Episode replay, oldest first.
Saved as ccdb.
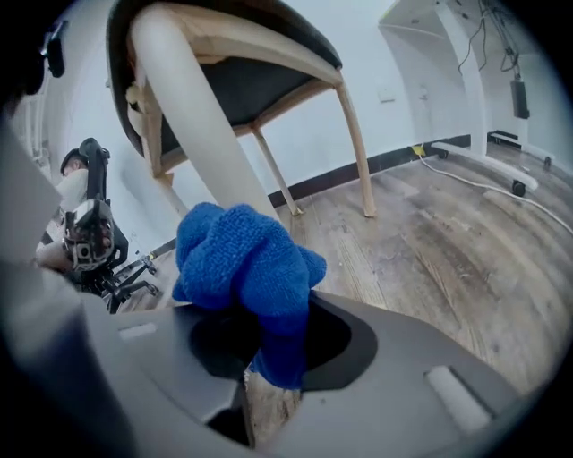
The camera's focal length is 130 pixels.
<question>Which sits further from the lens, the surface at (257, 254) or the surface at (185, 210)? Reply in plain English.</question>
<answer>It's the surface at (185, 210).</answer>
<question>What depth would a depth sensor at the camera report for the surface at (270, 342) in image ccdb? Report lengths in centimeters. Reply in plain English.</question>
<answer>Approximately 7.8 centimeters.</answer>
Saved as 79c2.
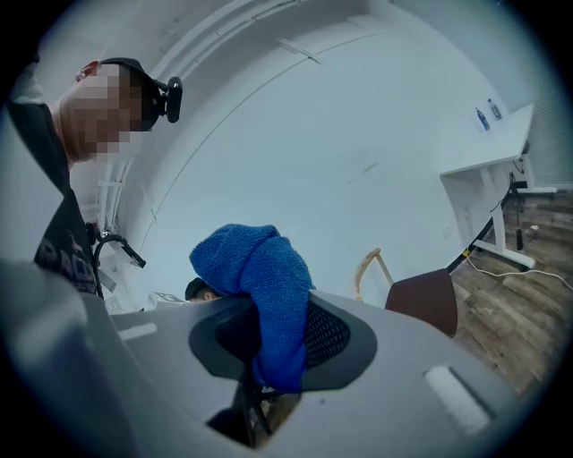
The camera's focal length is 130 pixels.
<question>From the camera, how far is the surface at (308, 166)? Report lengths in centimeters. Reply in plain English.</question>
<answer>It's roughly 86.9 centimeters from the lens.</answer>
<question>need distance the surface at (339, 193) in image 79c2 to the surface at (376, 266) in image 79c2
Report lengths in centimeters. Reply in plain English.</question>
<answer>That's roughly 58.5 centimeters.</answer>
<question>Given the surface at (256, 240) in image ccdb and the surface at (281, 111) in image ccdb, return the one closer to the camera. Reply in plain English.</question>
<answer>The surface at (256, 240) in image ccdb.</answer>
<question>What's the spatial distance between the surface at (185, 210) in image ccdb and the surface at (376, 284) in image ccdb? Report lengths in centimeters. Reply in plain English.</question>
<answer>Roughly 46.6 centimeters.</answer>
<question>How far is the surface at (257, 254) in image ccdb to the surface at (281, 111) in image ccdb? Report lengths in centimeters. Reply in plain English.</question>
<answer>Roughly 41.4 centimeters in a straight line.</answer>
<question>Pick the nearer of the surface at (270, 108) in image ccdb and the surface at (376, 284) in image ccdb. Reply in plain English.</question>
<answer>The closer one is the surface at (376, 284) in image ccdb.</answer>
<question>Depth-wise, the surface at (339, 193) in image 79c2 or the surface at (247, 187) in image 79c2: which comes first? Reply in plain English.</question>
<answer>Closer: the surface at (339, 193) in image 79c2</answer>
